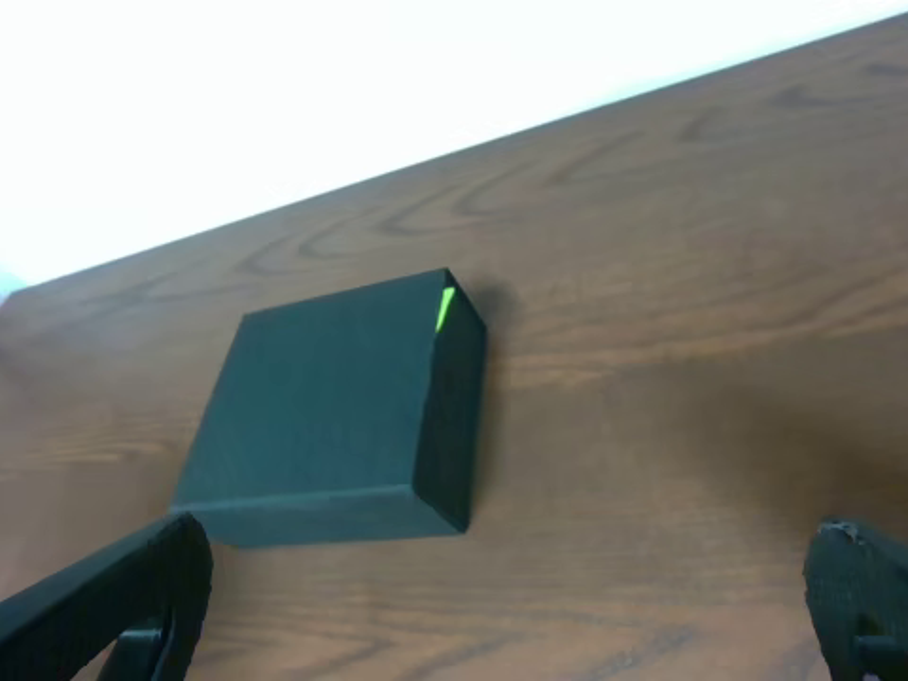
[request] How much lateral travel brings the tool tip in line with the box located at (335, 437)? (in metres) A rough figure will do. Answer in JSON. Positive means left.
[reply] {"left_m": 0.12}
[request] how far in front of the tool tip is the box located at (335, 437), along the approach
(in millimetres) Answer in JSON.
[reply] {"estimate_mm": 278}
